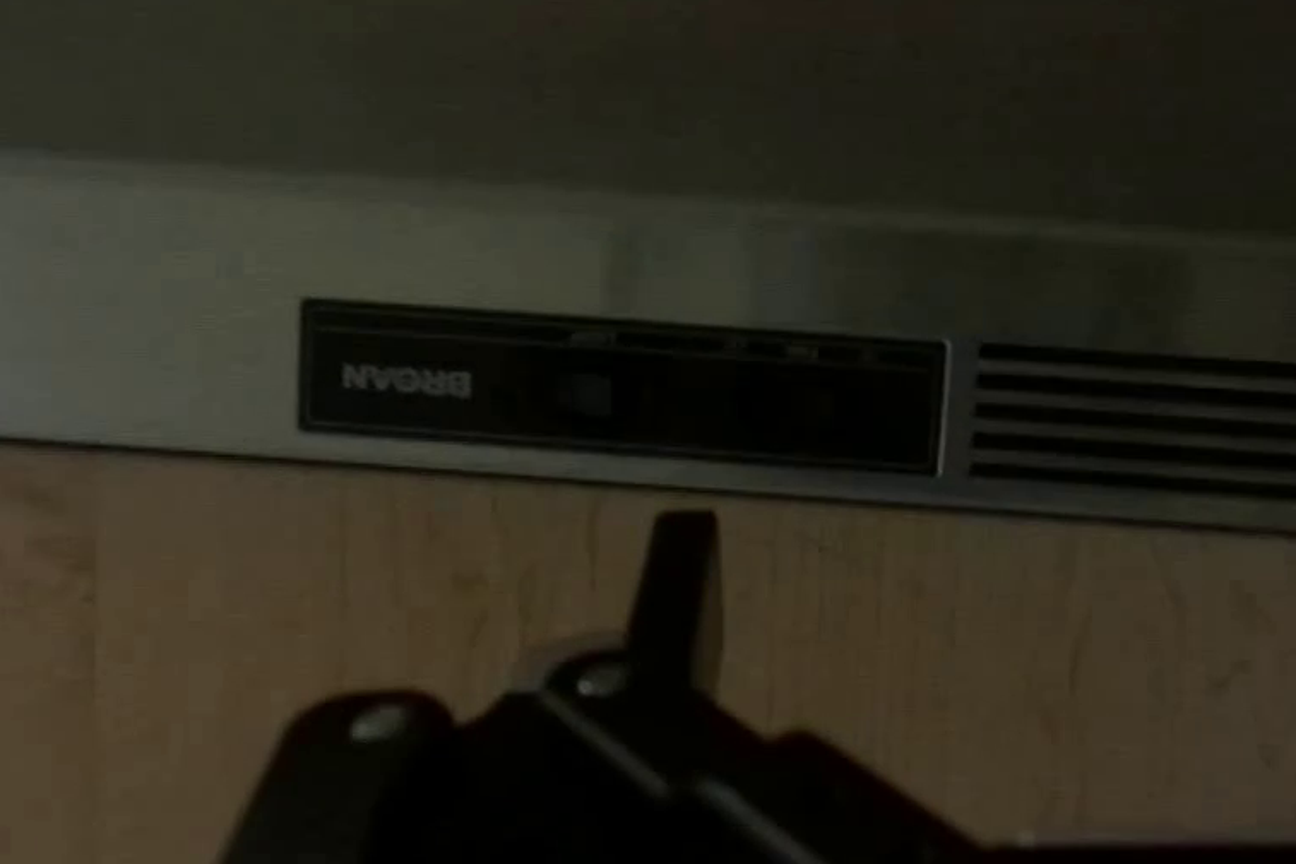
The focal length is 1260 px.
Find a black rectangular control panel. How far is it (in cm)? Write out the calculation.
Pixel: (625, 389)
Edges: (301, 364), (941, 410)
Size in pixels = sqrt((941 - 301)**2 + (410 - 364)**2) = 642 px
Actual size ~ 14.3 cm
Depth = focal length * actual size / size in pixels = 1260 * 14.3 / 642 = 28.1 cm
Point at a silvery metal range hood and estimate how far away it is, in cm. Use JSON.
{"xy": [84, 276], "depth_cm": 28.0}
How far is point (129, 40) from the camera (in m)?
0.23
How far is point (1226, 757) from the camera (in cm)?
28.3
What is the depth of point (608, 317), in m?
0.28
